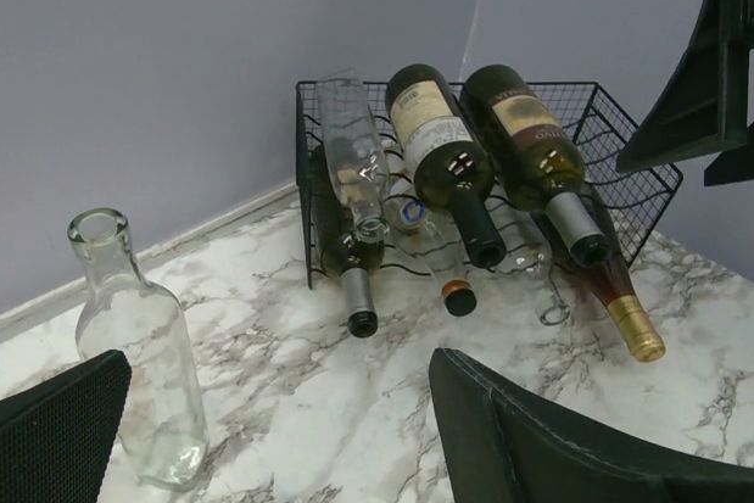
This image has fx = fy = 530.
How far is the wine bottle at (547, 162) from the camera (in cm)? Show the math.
Real span ≈ 7.5 cm
Edges: (502, 185), (577, 147)
Span in pixels = sqrt((577 - 502)^2 + (185 - 147)^2) = 84 px
Depth = focal length * real span / span in pixels = 530 * 7.5 / 84 = 47.3 cm
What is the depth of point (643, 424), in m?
0.487
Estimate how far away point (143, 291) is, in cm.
30.0
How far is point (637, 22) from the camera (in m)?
0.634
